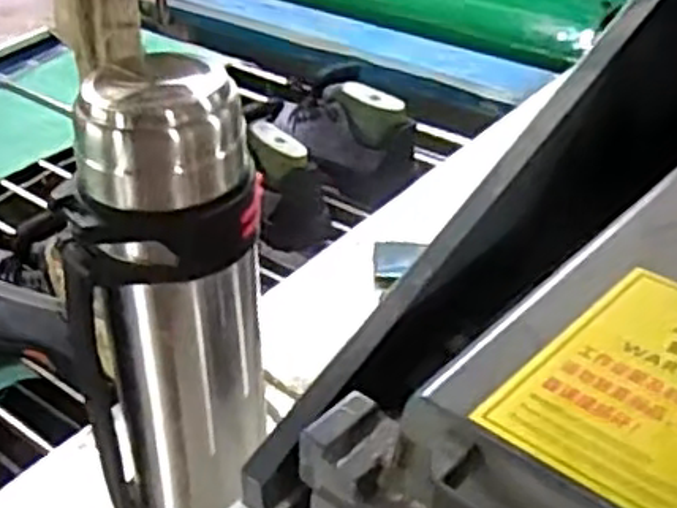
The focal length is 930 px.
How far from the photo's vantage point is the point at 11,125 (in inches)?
66.74

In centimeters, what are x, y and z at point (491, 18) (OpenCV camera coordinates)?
(33.9, -53.8, 225.0)

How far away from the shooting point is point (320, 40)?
5.878ft

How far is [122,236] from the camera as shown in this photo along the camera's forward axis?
558 mm

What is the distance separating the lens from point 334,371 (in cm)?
63.9

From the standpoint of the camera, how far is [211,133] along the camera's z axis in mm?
553

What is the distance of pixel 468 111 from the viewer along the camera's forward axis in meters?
1.57

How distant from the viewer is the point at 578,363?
20.97 inches

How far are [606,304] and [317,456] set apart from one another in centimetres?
19.4

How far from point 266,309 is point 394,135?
1.144 feet

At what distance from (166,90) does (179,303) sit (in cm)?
15.0

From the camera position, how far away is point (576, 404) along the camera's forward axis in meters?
0.51

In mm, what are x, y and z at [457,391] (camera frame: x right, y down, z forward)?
(62, 75, 511)

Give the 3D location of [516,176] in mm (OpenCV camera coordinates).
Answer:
(129, -56, 723)

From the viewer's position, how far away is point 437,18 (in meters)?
2.39
